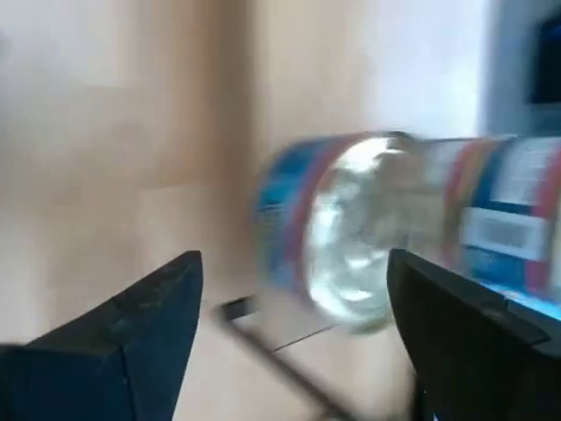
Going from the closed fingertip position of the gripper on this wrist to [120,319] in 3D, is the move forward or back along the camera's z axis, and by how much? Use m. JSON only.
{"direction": "back", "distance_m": 0.043}

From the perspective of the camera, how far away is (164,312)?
7.5 centimetres

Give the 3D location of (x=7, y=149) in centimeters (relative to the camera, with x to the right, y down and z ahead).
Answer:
(-11.2, -2.5, 14.7)

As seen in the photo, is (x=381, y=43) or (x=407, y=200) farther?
(x=381, y=43)

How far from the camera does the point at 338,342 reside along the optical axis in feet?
0.950

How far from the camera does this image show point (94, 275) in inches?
6.89

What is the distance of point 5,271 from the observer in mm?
152

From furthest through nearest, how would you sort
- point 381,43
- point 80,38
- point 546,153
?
1. point 381,43
2. point 546,153
3. point 80,38

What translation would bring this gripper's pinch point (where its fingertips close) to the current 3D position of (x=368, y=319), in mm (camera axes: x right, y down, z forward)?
(39, 34, 76)

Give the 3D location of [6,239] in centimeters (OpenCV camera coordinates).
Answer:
(-11.5, 1.2, 15.1)

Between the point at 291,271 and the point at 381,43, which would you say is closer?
the point at 291,271

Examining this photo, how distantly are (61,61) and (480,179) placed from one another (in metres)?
0.194

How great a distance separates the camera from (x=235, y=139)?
0.696 feet

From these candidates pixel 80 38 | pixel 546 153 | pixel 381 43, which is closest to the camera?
pixel 80 38

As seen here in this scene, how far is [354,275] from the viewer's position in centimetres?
17.9

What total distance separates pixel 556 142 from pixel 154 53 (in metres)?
0.194

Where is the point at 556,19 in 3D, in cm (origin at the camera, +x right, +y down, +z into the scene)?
(148.0, -102.6, 213.8)

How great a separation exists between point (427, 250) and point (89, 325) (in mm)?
165

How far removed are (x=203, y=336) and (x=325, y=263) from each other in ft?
0.309

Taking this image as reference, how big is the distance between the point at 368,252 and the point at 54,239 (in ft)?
0.469

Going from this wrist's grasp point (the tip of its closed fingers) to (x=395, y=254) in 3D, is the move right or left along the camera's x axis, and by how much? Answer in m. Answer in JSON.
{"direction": "right", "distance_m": 0.028}

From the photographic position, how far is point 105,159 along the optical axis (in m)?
0.172

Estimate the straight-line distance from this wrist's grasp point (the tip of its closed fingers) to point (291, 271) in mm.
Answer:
63

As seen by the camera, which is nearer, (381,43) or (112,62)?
(112,62)

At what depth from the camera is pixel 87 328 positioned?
6.3 cm

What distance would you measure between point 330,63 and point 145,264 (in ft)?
0.451

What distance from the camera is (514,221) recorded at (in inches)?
6.71
